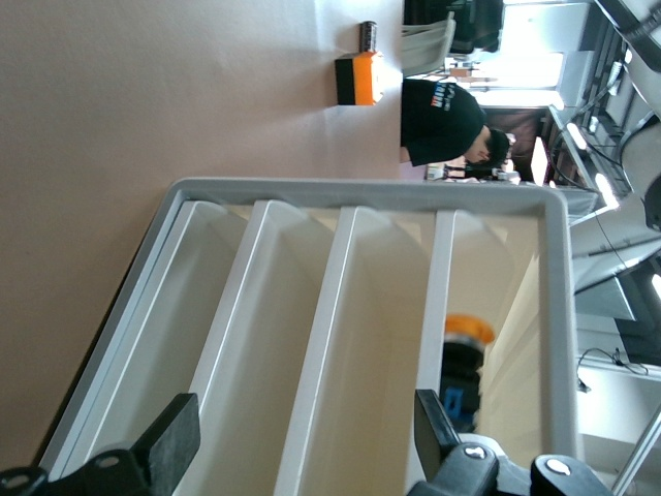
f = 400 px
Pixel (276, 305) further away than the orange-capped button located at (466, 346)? yes
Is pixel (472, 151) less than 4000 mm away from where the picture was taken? yes
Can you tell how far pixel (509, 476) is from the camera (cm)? The camera is 10.3 cm from pixel (509, 476).
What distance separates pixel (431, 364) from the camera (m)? Somewhere near 0.216 m.
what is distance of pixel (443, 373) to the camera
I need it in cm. Around 22.2 cm.
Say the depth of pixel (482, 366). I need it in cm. Close to 23.5 cm.
